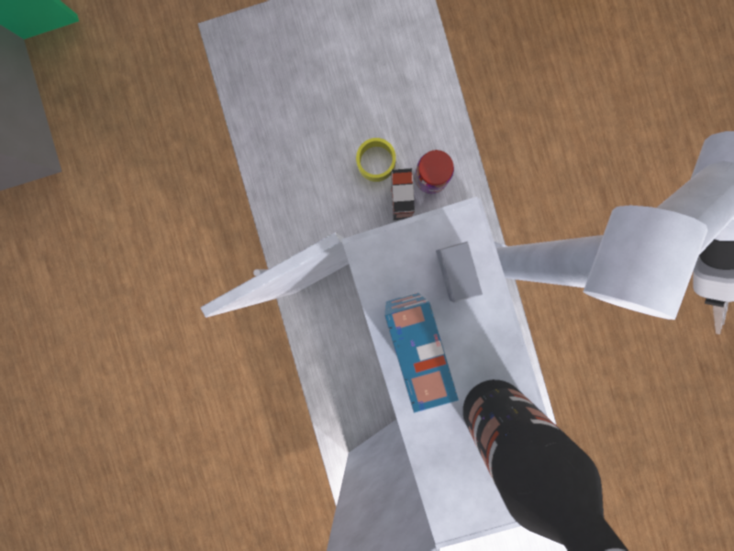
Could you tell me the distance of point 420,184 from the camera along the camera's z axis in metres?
1.002

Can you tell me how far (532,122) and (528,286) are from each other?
716 millimetres

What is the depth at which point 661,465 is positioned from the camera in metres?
1.948

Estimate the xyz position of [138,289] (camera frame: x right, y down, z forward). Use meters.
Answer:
(-1.048, 0.065, 2.050)

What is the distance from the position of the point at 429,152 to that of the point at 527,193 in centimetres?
115.5

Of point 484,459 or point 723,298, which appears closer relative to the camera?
point 484,459

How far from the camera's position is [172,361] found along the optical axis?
6.718 feet

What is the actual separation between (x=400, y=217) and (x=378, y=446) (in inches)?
19.92

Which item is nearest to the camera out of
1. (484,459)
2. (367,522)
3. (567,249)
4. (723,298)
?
(484,459)

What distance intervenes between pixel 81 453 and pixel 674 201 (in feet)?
8.137

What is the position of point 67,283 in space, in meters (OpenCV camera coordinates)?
(-1.382, 0.036, 2.066)

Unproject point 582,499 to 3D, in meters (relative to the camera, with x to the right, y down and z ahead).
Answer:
(0.143, 0.148, 0.297)

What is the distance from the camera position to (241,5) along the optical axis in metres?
2.004

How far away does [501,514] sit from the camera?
1.750 ft

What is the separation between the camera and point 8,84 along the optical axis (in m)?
1.877

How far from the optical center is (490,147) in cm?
196.0

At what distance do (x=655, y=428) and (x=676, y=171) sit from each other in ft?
3.656

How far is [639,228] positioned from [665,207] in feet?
0.255

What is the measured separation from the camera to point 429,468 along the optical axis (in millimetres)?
537

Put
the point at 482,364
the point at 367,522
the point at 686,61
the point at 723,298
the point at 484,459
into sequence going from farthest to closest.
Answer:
the point at 686,61 > the point at 367,522 > the point at 723,298 > the point at 482,364 > the point at 484,459

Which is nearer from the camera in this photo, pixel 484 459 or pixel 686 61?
pixel 484 459

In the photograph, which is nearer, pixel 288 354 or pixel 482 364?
pixel 482 364

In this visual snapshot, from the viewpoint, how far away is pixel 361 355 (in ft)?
3.534
